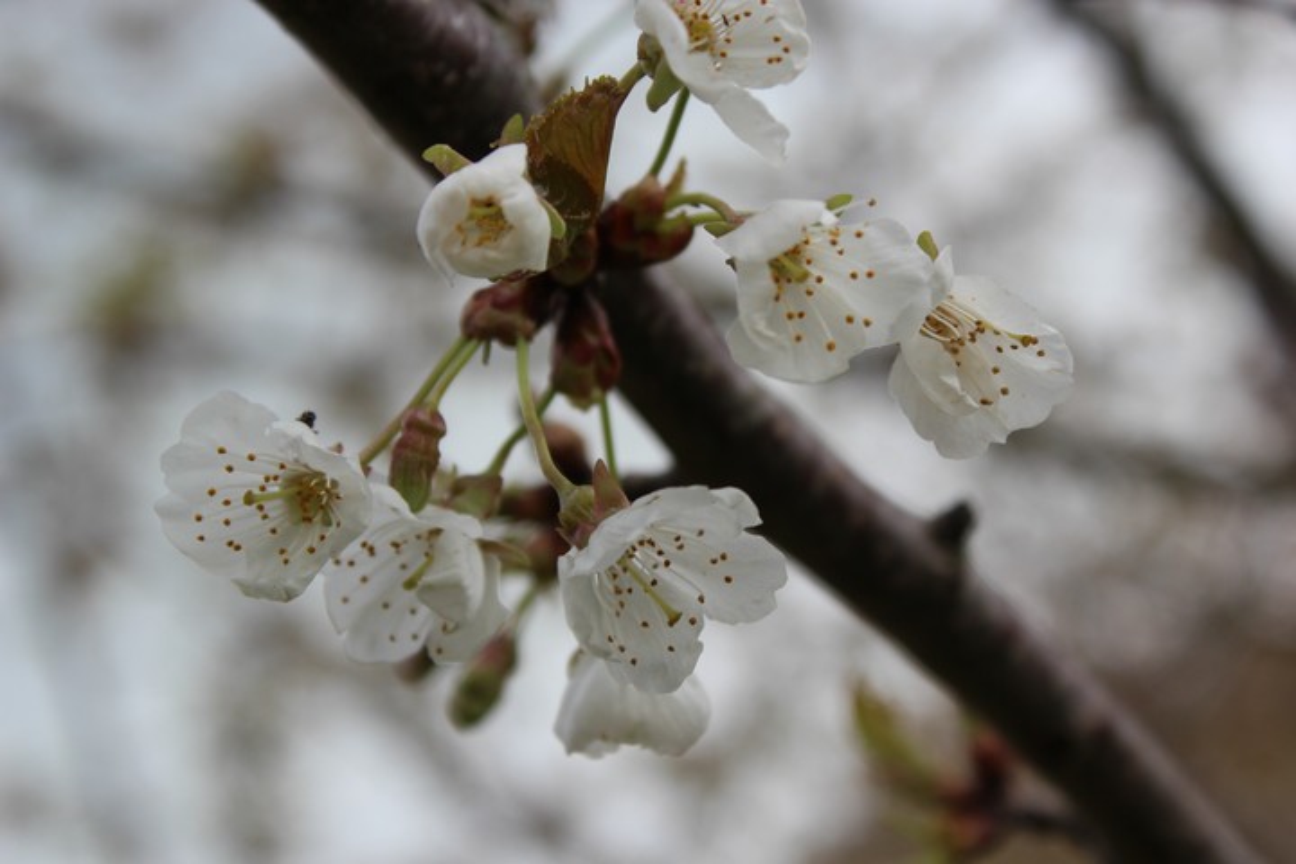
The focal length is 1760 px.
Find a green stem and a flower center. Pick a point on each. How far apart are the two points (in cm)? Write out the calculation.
Green stem: at (537, 427), depth ≈ 18.5 cm
Flower center: at (967, 330), depth ≈ 19.0 cm
Offset in the image plane ≈ 4.7 cm
Depth offset = 19.0 - 18.5 = 0.5 cm
Total distance = √(offset in the image plane² + depth offset²) = √(4.7² + 0.5²) = 4.7 cm
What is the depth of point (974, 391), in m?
0.188
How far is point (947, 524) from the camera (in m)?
0.246
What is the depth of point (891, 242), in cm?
17.4
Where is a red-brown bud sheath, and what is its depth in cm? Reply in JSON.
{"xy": [584, 353], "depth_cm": 19.5}
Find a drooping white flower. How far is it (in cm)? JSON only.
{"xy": [668, 582], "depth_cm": 19.0}
